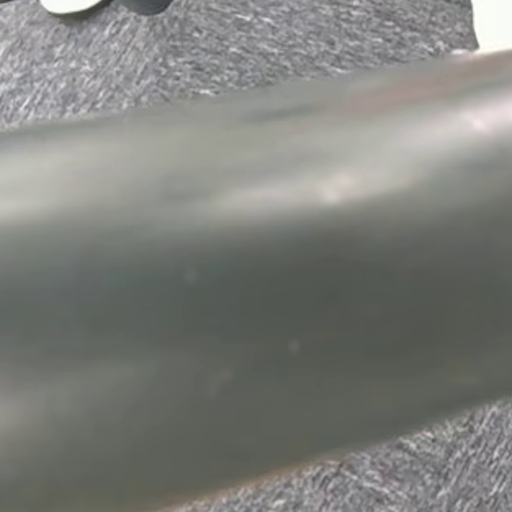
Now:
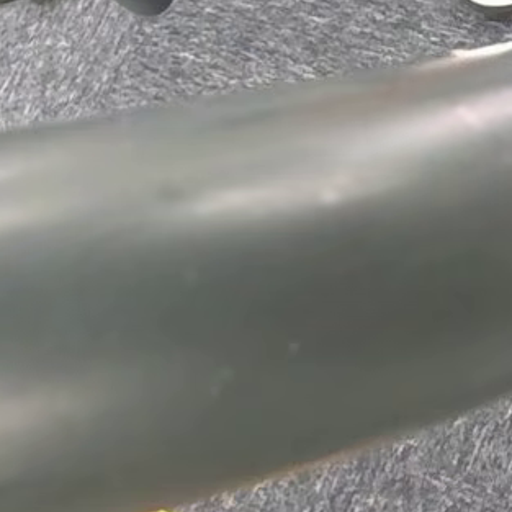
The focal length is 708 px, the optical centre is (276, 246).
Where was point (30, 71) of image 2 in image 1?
[52, 91]
